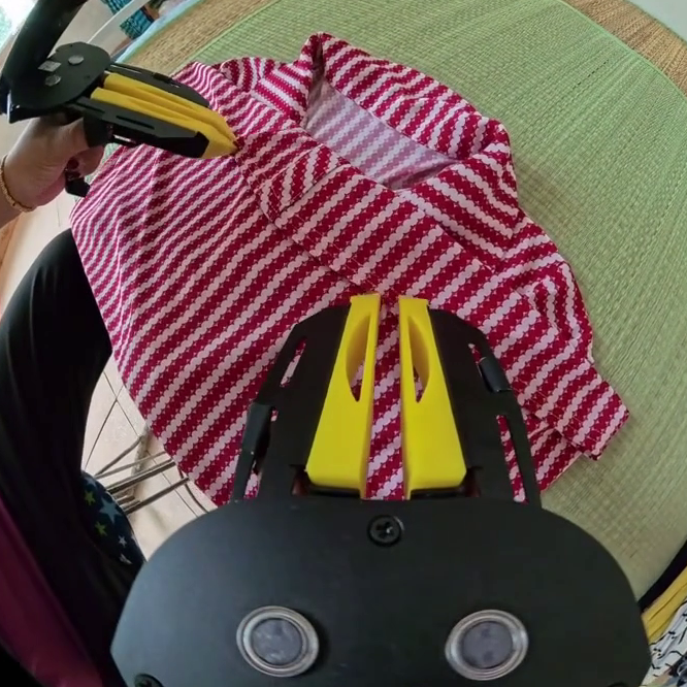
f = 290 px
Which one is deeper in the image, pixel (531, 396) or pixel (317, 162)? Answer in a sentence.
That's pixel (317, 162).
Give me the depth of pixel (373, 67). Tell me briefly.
20.4 centimeters from the camera.
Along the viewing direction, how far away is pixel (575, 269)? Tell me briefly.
18.5 centimeters.
